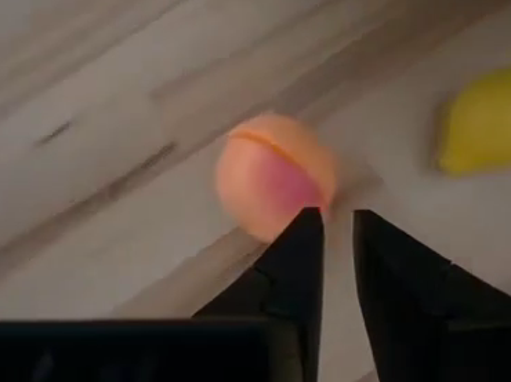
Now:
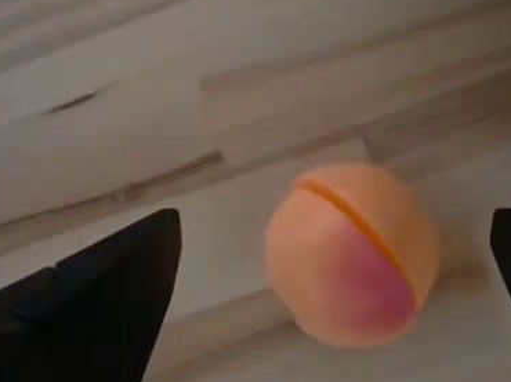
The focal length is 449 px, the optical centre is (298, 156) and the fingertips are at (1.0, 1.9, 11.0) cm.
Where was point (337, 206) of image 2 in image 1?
[255, 142]
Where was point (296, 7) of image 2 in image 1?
[206, 25]
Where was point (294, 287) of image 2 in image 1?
[243, 207]
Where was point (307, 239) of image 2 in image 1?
[241, 169]
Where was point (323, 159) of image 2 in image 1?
[248, 127]
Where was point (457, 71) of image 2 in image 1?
[328, 44]
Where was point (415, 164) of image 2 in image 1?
[313, 115]
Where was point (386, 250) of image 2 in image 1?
[292, 160]
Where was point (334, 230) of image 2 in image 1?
[257, 157]
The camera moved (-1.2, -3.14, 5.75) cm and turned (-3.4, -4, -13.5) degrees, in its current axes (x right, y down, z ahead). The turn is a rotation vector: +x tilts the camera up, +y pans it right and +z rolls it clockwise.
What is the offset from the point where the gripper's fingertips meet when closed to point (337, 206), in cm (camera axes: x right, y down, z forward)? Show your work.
Same point in image 1: (255, 142)
Lens distortion: small
With the camera's turn undone = (255, 142) rotated by (3.4, 4, 13.5) degrees = (294, 110)
Disparity in y = 110 - 206 = -96 px
Pixels from centre = 110 - 156 = -46 px
Depth = (focal length * move down - pixels from centre * move ahead) / disparity = (449 * (-3.14) - (-46) * 5.75) / (-96) = (-1409.86 - (-264.5)) / (-96) = -1145.36 / (-96) = 11.9 cm
Right of the camera = (x - centre x) * depth / focal length = (337 - 298) * 11.9 / 449 = 1.0 cm
Down from the camera = (y - centre y) * depth / focal length = (206 - 156) * 11.9 / 449 = 1.3 cm
From the fingertips = (right, down, depth) - fingertips = (1.0, 1.3, 11.9) - (1.0, 1.9, 11.0) = (0.0, -0.6, 0.9) cm
Would the fingertips close on that exact spot? maybe
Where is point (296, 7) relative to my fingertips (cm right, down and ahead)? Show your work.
Same point in image 1: (206, 25)
Lens distortion: small
With the camera's turn undone = (206, 25) rotated by (3.4, 4, 13.5) degrees = (273, -17)
Disparity in y = -17 - 7 = -24 px
Pixels from centre = -17 - 156 = -173 px
Depth = (focal length * move down - pixels from centre * move ahead) / disparity = (449 * (-3.14) - (-173) * 5.75) / (-24) = (-1409.86 - (-994.75)) / (-24) = -415.11 / (-24) = 17.3 cm
Right of the camera = (x - centre x) * depth / focal length = (296 - 298) * 17.3 / 449 = -0.1 cm
Down from the camera = (y - centre y) * depth / focal length = (7 - 156) * 17.3 / 449 = -5.7 cm
From the fingertips = (right, down, depth) - fingertips = (-0.1, -5.7, 17.3) - (1.0, 1.9, 11.0) = (-1.1, -7.6, 6.3) cm
Would the fingertips close on that exact spot? no
